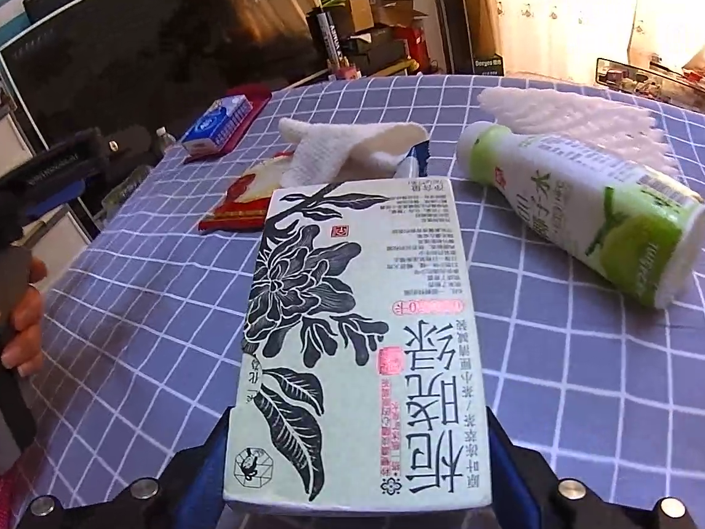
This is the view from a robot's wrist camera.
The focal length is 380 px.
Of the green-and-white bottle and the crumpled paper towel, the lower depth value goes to the green-and-white bottle.
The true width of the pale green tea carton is 6.8 cm.
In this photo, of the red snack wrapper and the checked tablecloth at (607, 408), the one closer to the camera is the checked tablecloth.
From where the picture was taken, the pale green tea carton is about 10.9 cm away.
